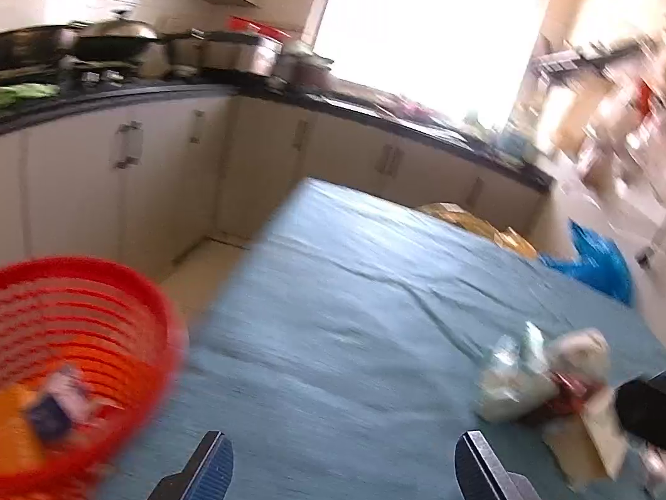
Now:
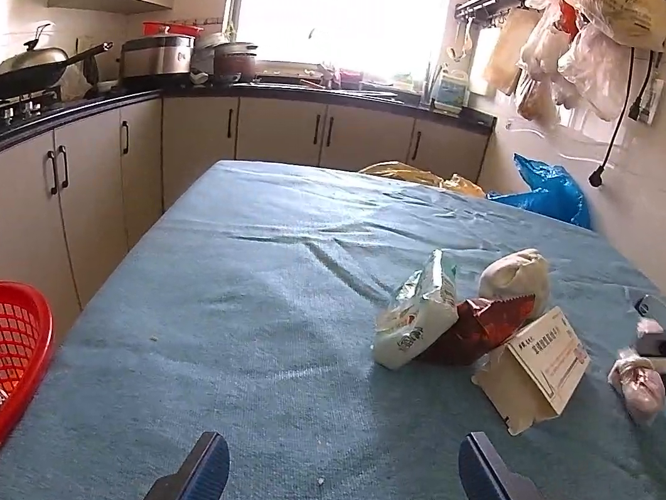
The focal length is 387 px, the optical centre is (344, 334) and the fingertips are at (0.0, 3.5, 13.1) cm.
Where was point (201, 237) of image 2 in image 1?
[314, 262]
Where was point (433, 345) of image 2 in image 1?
[532, 411]
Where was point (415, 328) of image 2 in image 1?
[517, 392]
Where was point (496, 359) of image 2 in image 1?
[568, 426]
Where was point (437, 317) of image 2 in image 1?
[539, 388]
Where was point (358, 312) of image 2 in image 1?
[458, 365]
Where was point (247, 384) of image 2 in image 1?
[377, 418]
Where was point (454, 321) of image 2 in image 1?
[554, 394]
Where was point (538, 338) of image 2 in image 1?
[601, 412]
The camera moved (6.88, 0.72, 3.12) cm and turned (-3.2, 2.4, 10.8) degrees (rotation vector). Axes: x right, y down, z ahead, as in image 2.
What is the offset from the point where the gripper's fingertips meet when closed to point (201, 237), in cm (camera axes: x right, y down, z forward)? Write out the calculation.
Same point in image 1: (314, 262)
Lens distortion: too large to triangulate
Estimated depth ≈ 31.6 cm
Right of the camera ≈ -12.5 cm
Down from the camera ≈ -8.6 cm
From the fingertips = (right, down, depth) - fingertips = (-12.5, -8.6, 31.6) - (0.0, 3.5, 13.1) = (-12.5, -12.1, 18.5) cm
If I closed now, would that point be between the fingertips? no
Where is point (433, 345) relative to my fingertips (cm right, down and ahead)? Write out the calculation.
Same point in image 1: (532, 411)
Lens distortion: too large to triangulate
Estimated depth ≈ 21.9 cm
Right of the camera = (x - centre x) * depth / focal length = (433 - 344) * 21.9 / 387 = 5.0 cm
Down from the camera = (y - centre y) * depth / focal length = (345 - 334) * 21.9 / 387 = 0.6 cm
From the fingertips = (right, down, depth) - fingertips = (5.0, 0.6, 21.9) - (0.0, 3.5, 13.1) = (5.0, -2.9, 8.8) cm
If I closed now, would that point be between the fingertips? no
